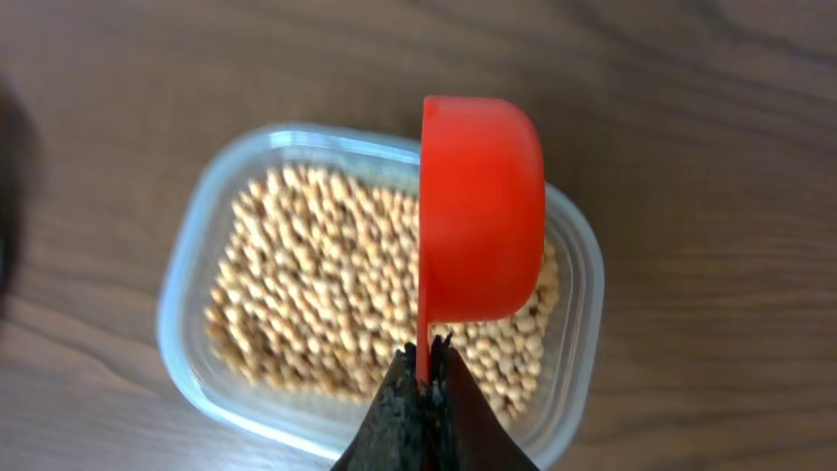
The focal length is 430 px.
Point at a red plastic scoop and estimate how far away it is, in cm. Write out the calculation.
Position in the image: (480, 194)
Edge pixels: (420, 239), (543, 241)
Apparent size = sqrt((543 - 420)^2 + (241 - 239)^2) = 123 px
Actual size: about 2.9 cm
Depth = focal length * actual size / apparent size = 430 * 2.9 / 123 = 10.1 cm
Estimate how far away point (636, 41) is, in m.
0.25
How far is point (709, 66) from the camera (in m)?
0.24
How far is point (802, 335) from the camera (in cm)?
22.1
